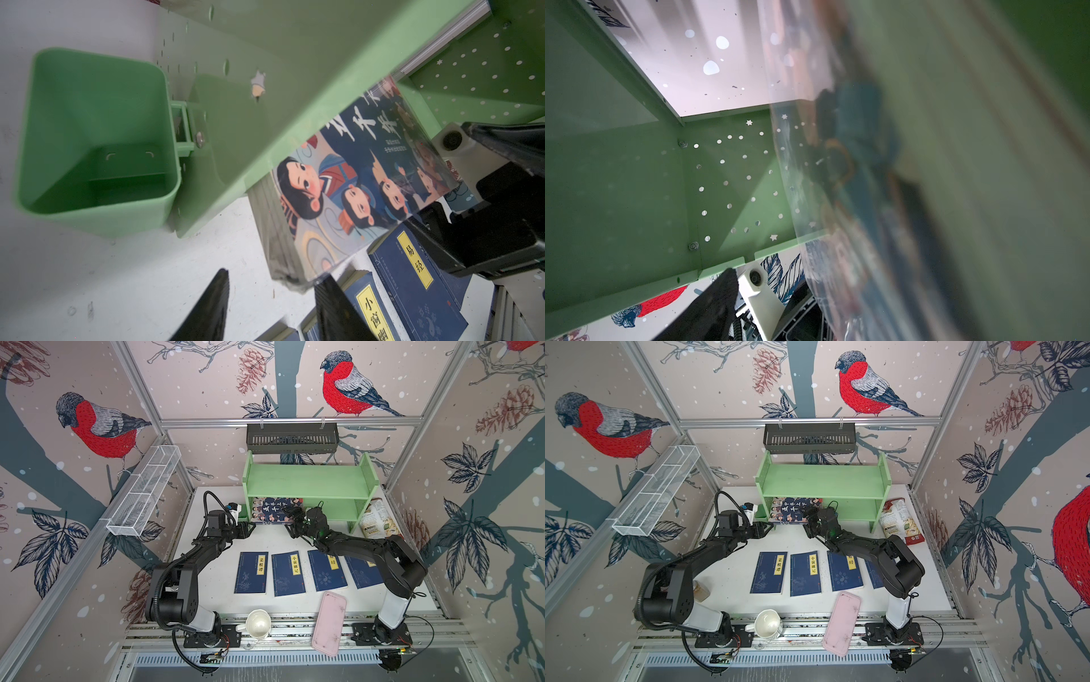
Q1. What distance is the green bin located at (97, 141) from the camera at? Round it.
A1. 7 inches

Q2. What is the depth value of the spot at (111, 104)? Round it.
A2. 6 inches

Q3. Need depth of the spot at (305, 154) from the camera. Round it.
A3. 4 inches

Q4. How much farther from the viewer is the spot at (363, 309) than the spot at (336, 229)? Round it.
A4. 6 inches

